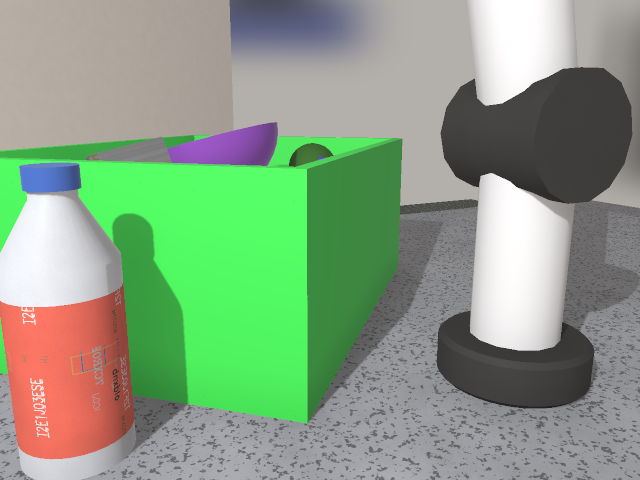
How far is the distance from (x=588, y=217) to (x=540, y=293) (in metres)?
0.800

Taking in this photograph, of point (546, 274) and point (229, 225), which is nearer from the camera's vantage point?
point (229, 225)

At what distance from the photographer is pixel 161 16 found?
447.0 cm

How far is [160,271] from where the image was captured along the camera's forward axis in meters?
0.381

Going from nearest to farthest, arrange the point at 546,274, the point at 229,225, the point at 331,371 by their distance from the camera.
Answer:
the point at 229,225 < the point at 546,274 < the point at 331,371

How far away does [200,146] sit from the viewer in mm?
527

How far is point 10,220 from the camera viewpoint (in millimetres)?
408

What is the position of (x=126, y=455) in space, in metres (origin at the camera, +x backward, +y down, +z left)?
(-0.338, 0.130, 0.117)

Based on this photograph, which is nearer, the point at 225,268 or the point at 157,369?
the point at 225,268

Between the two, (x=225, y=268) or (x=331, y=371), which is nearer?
(x=225, y=268)

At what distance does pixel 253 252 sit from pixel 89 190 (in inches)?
4.94

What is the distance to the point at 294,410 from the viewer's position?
1.230 ft

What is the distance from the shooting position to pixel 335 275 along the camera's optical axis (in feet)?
1.381

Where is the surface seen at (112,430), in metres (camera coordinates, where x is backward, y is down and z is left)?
(-0.324, 0.111, 0.120)

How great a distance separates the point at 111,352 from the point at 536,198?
288mm

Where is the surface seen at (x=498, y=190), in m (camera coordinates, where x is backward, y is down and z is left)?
(-0.392, -0.035, -0.125)

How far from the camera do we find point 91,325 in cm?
30.4

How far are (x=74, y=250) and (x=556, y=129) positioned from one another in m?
0.293

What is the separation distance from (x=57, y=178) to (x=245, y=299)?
13.5 centimetres

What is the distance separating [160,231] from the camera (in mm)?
374

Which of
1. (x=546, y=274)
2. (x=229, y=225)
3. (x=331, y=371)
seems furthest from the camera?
(x=331, y=371)

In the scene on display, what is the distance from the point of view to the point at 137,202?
0.374m

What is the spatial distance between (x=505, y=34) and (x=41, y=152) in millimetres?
409
